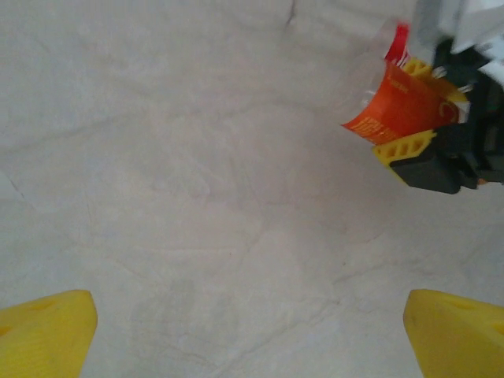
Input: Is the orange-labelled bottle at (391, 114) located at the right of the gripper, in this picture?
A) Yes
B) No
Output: A)
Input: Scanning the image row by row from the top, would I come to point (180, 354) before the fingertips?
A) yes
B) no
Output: B)
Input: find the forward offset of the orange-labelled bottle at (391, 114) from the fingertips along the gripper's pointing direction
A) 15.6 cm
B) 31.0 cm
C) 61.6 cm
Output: A)
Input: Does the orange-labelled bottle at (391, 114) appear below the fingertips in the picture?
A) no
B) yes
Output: A)
